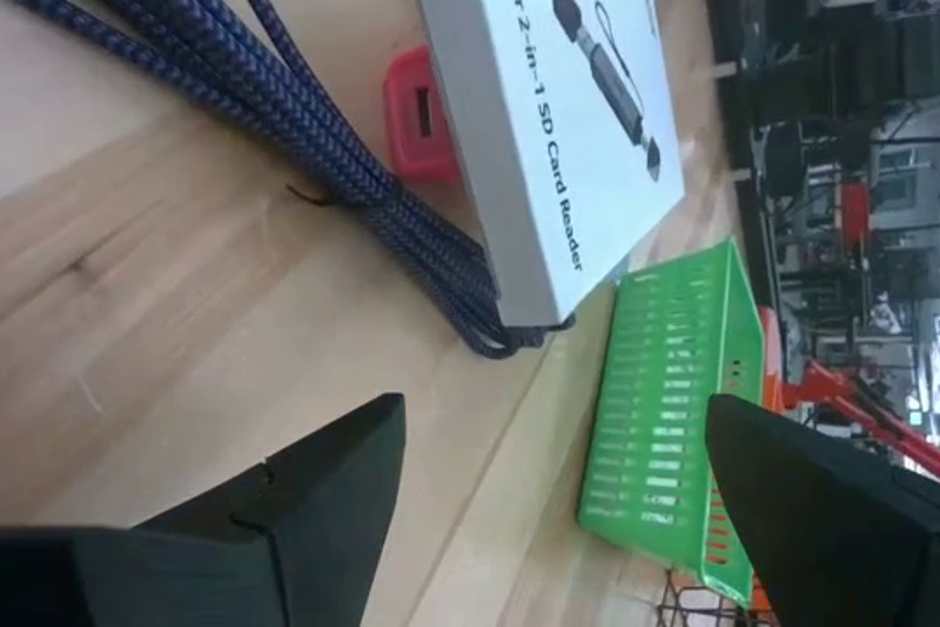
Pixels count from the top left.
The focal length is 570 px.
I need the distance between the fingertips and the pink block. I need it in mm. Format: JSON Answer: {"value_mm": 87}
